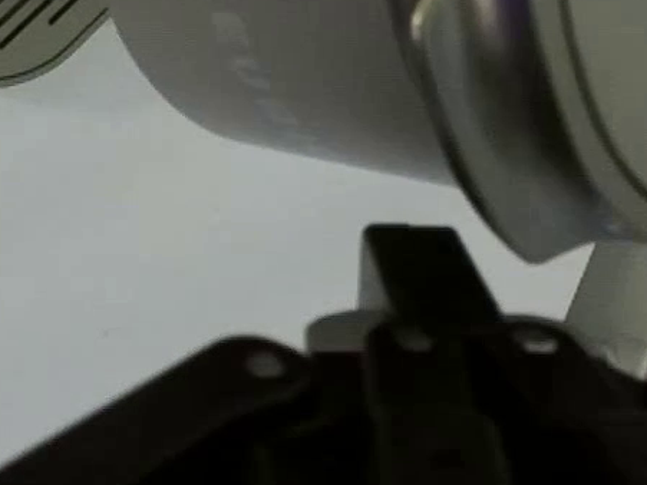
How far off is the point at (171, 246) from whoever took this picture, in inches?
About 19.4 in from the camera.
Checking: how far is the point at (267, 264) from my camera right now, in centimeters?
The camera is 53.9 cm from the point at (267, 264).
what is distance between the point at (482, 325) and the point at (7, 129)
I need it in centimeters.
Somewhere around 32.8 cm.
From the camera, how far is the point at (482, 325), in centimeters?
Approximately 13.7 cm.
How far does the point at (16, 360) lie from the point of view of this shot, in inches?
About 17.7 in.
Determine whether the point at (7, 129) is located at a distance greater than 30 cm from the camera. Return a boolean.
true
